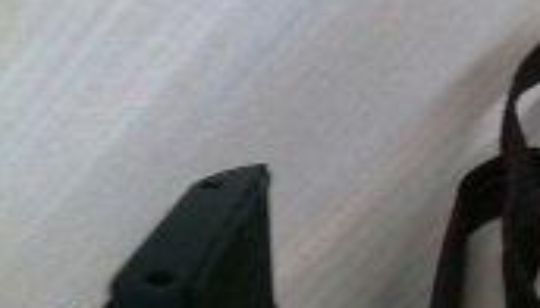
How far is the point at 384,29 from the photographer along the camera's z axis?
0.413ft

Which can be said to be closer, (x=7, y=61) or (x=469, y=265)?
(x=469, y=265)

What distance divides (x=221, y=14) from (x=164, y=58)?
1.3cm

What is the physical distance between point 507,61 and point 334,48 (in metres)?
0.032

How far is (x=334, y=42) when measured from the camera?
0.128m

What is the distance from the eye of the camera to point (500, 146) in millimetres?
114

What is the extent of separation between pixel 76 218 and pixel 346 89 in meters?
0.057

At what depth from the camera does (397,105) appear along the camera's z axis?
4.89 inches

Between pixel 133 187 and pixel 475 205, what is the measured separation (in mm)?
64

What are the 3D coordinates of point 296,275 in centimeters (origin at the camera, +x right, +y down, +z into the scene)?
(0.5, 2.2, 12.7)

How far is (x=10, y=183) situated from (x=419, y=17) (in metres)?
0.083

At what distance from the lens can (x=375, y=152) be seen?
0.409 feet

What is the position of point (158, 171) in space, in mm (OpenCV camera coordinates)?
(-20, 4, 135)

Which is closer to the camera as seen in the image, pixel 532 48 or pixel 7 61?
pixel 532 48

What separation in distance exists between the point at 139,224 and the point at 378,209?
1.78 inches

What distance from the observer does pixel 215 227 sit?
8.3 cm

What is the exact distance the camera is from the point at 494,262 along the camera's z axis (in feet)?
0.387

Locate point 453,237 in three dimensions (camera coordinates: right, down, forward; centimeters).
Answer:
(3.3, 1.5, 11.8)

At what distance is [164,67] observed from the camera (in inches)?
5.35

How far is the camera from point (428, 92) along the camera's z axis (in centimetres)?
12.3
